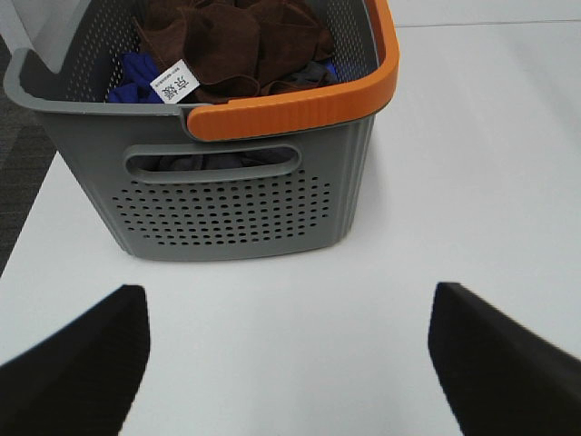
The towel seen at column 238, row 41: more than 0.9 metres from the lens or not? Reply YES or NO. NO.
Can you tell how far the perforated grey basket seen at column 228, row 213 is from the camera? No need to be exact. 0.36 metres.
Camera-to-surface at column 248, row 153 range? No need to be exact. 0.35 metres.
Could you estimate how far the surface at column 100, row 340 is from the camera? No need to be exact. 0.09 metres.
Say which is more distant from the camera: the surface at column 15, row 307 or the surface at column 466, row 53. The surface at column 466, row 53.
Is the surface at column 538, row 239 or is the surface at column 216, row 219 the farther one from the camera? The surface at column 538, row 239.
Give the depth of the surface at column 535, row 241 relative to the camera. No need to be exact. 0.43 metres.
